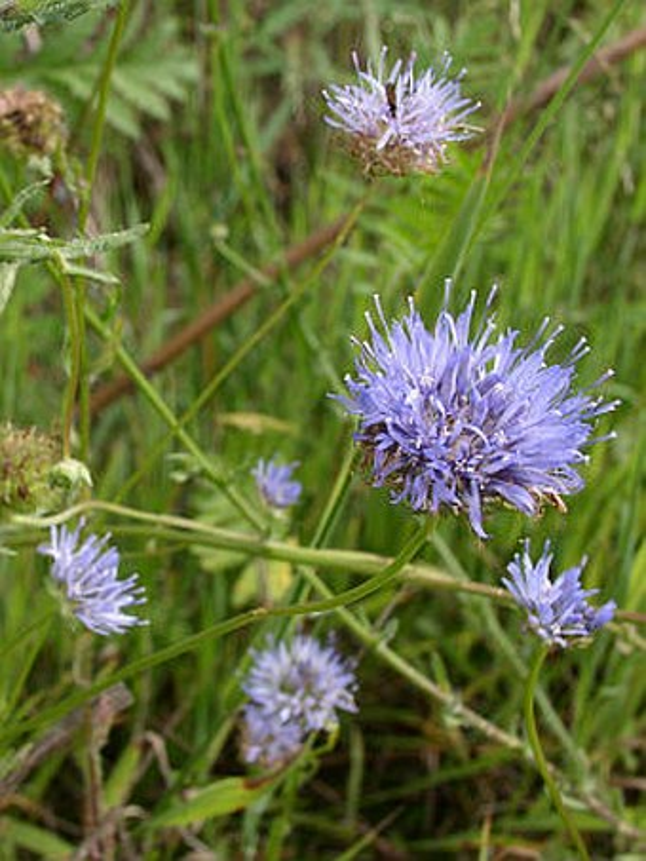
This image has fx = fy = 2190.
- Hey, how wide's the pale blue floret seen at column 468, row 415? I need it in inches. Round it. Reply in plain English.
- The breadth of the pale blue floret seen at column 468, row 415 is about 1 inch.
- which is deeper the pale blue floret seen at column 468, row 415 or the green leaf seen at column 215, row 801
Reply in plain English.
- Seen from the camera, of the pale blue floret seen at column 468, row 415 and the green leaf seen at column 215, row 801 the further one is the green leaf.
